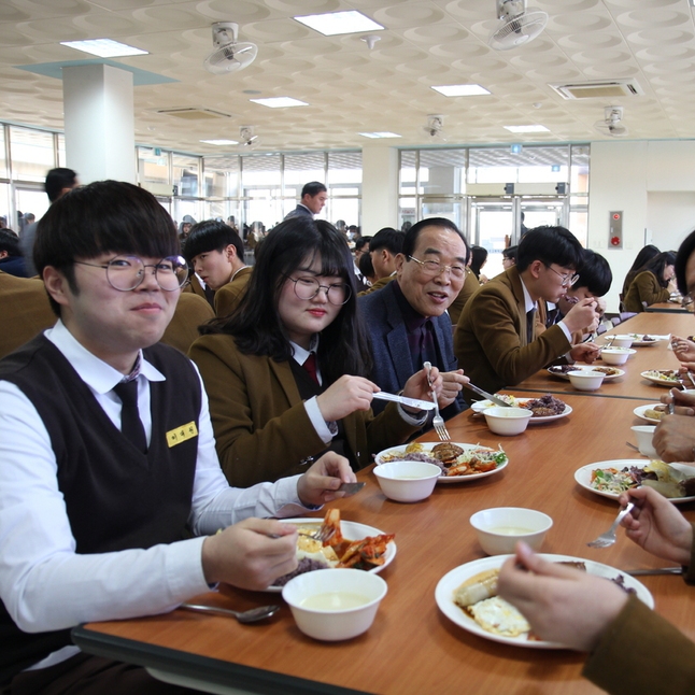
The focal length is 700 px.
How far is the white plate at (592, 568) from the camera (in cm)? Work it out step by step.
Opposite edges: (435, 601), (653, 601)
Real size ≈ 34.3 cm
Apparent size = 653 - 435 = 218 px
Distance from the camera = focal length × real size / apparent size = 700 × 34.3 / 218 = 110.1 cm
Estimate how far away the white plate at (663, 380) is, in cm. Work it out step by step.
Opposite edges: (641, 376), (679, 376)
Real size ≈ 17.2 cm
Apparent size = 679 - 641 = 38 px
Distance from the camera = focal length × real size / apparent size = 700 × 17.2 / 38 = 316.8 cm
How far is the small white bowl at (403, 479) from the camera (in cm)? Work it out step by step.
Opposite edges: (372, 471), (441, 471)
Real size ≈ 15.2 cm
Apparent size = 441 - 372 = 69 px
Distance from the camera = focal length × real size / apparent size = 700 × 15.2 / 69 = 154.2 cm
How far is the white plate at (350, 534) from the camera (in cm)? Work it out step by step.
Opposite edges: (266, 587), (391, 563)
Real size ≈ 24.2 cm
Apparent size = √((391 - 266)² + (587 - 563)²) = 127 px
Distance from the camera = focal length × real size / apparent size = 700 × 24.2 / 127 = 133.4 cm
